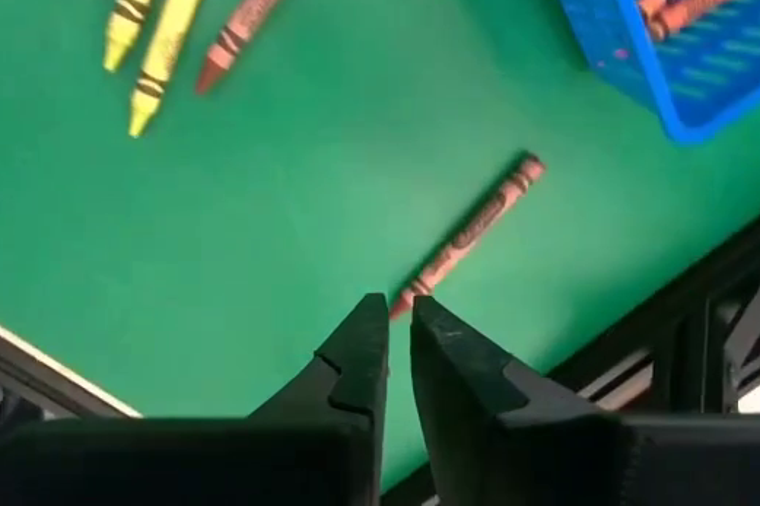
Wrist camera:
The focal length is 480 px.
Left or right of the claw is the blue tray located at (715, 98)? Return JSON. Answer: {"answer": "right"}
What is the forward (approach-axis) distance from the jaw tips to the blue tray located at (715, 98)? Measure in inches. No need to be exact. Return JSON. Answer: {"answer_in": 2}
